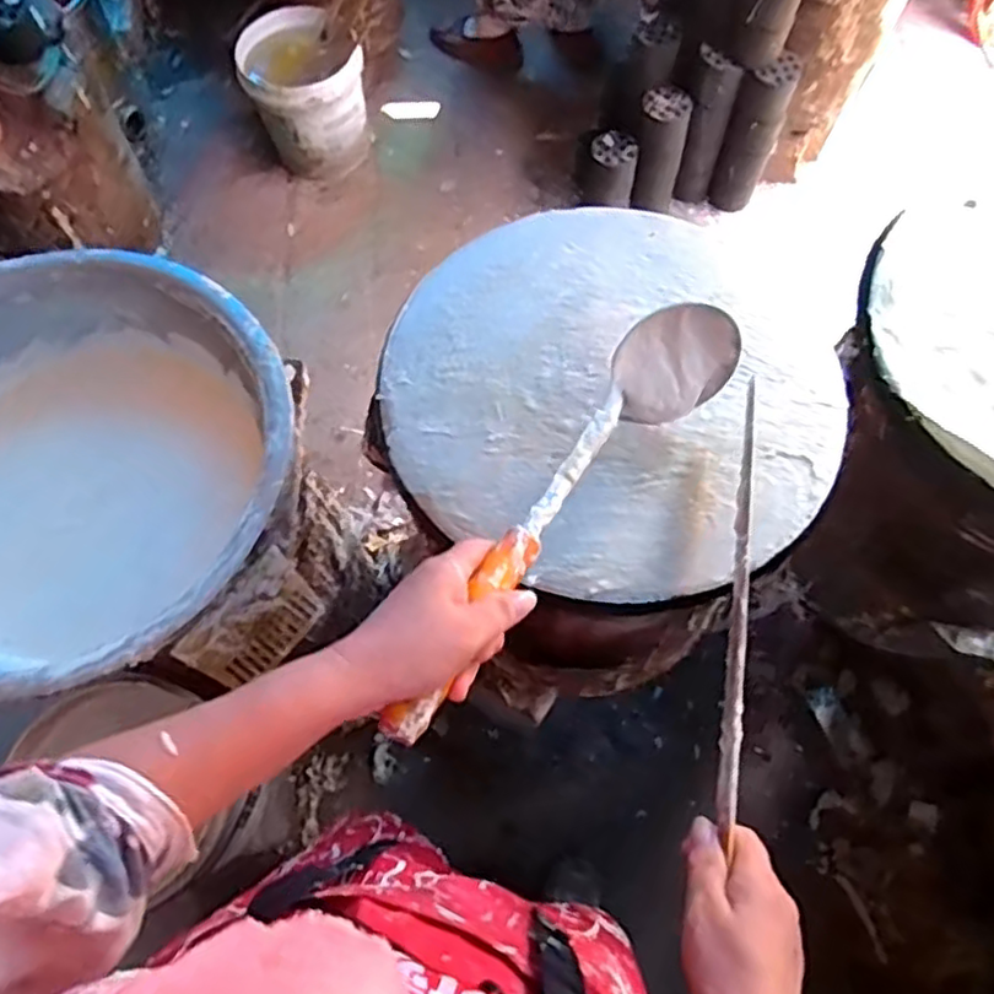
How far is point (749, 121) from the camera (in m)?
1.54
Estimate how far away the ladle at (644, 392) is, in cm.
50.6
